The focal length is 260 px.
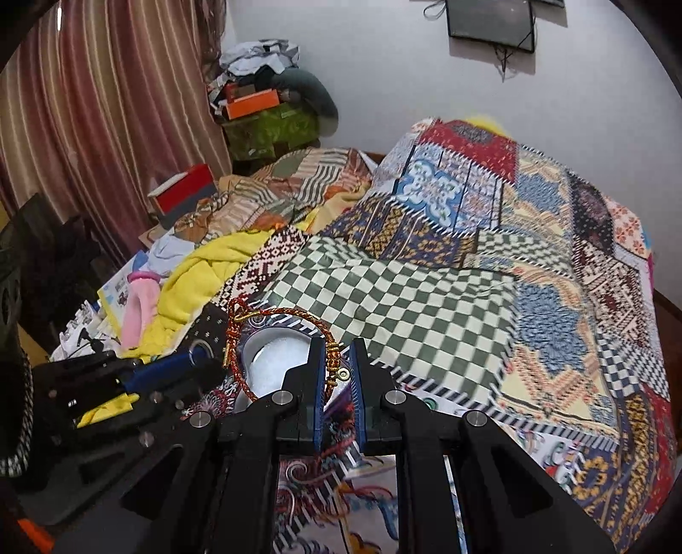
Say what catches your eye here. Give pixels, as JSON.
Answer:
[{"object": "red-and-gold bracelet", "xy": [332, 359]}]

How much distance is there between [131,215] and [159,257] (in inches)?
38.19

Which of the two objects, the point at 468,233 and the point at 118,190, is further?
the point at 118,190

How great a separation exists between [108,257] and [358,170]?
5.199 feet

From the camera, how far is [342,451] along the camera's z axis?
17.6cm

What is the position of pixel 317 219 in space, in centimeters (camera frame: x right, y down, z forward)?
(-2.9, -12.0, 49.9)

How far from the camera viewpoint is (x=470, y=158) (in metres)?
0.47

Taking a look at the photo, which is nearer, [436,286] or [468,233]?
[436,286]

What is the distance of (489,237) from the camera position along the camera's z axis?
14.95 inches

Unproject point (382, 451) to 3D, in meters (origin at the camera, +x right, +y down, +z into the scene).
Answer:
(0.015, 0.051, 0.066)

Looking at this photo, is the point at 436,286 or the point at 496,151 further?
the point at 496,151

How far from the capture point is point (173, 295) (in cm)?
38.6

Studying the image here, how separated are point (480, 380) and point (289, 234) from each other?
0.30 metres

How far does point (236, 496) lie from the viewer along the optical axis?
0.134 ft

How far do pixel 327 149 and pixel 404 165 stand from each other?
0.55 metres

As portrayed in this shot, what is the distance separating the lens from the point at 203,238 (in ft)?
2.15

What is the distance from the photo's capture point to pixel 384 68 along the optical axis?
1.03 meters

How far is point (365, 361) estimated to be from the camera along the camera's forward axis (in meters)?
0.10
